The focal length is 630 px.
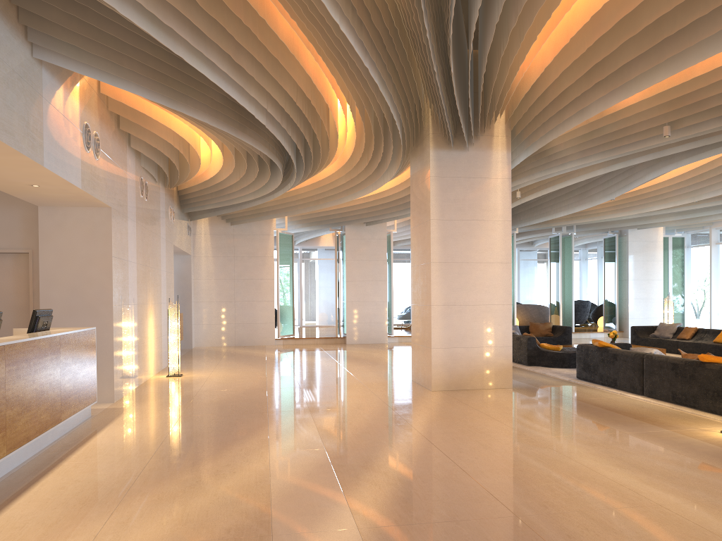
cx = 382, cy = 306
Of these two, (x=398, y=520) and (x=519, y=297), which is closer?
(x=398, y=520)

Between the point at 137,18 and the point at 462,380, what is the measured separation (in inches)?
247

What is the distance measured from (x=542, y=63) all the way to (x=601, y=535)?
5.41 m

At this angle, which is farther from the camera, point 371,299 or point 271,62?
point 371,299

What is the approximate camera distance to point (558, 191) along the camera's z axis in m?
15.4

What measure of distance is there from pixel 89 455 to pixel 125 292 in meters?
4.00

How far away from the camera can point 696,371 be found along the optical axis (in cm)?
734

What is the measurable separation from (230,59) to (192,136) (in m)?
4.53

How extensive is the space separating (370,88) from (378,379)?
195 inches

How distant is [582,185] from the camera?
1431cm

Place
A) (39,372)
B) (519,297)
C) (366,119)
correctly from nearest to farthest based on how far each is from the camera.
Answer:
(39,372) < (366,119) < (519,297)

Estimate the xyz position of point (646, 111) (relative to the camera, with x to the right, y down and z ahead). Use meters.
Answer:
(3.57, -2.64, 8.45)

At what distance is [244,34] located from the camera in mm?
5899

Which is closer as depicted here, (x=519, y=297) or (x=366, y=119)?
(x=366, y=119)

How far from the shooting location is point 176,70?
6756 millimetres

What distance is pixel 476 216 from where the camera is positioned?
9209 millimetres

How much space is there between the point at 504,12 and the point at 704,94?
10.4ft

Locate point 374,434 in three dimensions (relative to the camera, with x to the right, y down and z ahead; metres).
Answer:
(-0.09, 1.28, 6.24)

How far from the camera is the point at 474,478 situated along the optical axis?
471 centimetres

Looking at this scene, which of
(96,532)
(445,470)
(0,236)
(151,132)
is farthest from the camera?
(151,132)

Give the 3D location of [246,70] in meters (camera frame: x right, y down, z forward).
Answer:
(-1.37, -2.38, 6.28)

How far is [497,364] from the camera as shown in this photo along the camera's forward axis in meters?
9.30

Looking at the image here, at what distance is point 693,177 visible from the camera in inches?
526
